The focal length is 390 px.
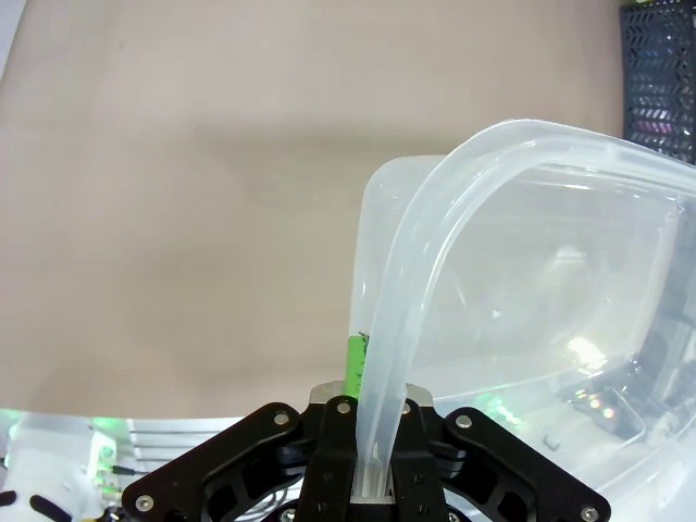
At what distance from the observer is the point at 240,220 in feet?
1.03

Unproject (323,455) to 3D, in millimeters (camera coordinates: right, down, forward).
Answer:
(-6, 45, 88)

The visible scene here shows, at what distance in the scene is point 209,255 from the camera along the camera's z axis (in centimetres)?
31.4

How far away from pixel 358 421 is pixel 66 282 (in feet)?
0.98

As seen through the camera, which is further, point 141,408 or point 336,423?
point 141,408

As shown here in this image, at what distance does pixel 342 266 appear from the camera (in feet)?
1.18

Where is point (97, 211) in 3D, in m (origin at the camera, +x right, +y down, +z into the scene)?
(-0.200, -0.044, 0.270)

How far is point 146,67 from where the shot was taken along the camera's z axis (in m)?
0.25

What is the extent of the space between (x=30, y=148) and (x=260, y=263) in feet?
0.74

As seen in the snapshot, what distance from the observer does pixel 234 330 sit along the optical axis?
343mm

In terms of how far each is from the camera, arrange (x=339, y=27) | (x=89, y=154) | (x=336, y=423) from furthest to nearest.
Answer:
(x=339, y=27) → (x=89, y=154) → (x=336, y=423)

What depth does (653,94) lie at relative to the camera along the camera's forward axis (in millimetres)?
369

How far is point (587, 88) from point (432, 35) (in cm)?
23.9

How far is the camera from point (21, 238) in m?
0.25

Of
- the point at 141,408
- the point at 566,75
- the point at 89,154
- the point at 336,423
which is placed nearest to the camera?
the point at 336,423

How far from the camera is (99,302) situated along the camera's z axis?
29.2 cm

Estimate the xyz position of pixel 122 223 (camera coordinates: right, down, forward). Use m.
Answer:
(-0.181, -0.035, 0.280)

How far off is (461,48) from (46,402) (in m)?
0.54

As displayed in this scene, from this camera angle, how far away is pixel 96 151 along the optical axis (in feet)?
0.84

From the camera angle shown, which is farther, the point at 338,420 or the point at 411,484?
the point at 338,420

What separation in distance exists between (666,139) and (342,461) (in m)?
0.54

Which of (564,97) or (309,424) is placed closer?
(309,424)

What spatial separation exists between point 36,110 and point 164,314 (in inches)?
8.23
